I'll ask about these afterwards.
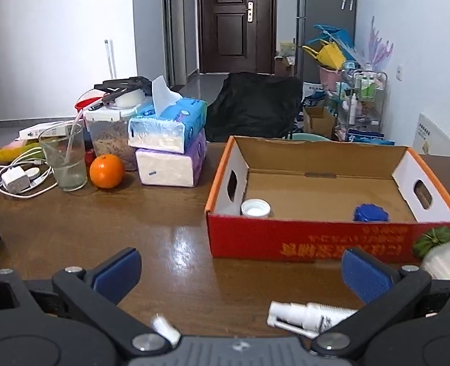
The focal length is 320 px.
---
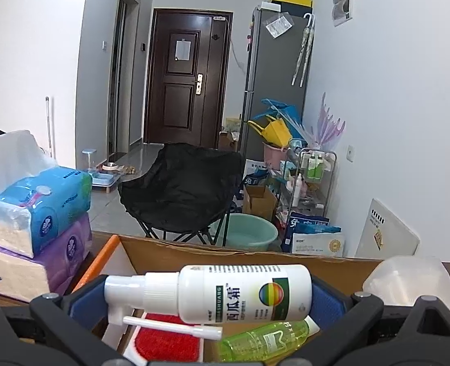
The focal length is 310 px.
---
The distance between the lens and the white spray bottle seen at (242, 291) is 0.13m.
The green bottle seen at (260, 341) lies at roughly 0.24m from the camera.
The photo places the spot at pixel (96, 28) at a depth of 2.45m.
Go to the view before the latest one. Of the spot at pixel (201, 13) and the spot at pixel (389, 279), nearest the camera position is the spot at pixel (389, 279).
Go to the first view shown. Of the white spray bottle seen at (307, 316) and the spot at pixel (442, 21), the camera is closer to the white spray bottle seen at (307, 316).
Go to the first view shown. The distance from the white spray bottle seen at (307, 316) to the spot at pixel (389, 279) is 0.22m.
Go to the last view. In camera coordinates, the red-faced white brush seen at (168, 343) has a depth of 0.20m.
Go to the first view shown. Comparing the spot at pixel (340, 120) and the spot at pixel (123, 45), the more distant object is the spot at pixel (123, 45).
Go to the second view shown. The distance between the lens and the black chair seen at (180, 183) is 1.64m.
